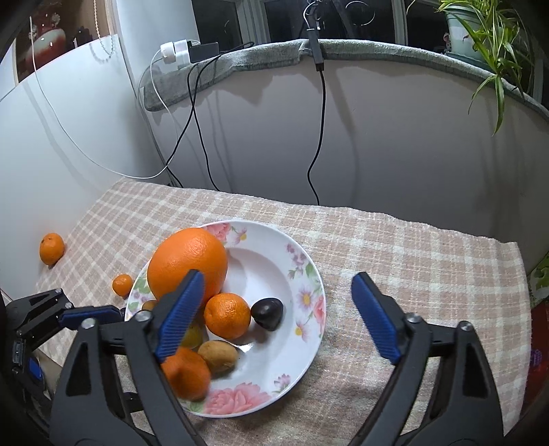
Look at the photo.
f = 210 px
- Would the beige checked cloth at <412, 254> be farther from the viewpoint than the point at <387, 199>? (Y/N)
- N
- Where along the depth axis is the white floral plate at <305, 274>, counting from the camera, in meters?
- 0.162 m
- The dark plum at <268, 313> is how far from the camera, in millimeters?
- 145 mm
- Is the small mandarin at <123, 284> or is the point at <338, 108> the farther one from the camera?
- the point at <338, 108>
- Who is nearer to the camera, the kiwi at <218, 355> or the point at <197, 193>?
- the kiwi at <218, 355>
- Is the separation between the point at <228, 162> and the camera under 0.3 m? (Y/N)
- N
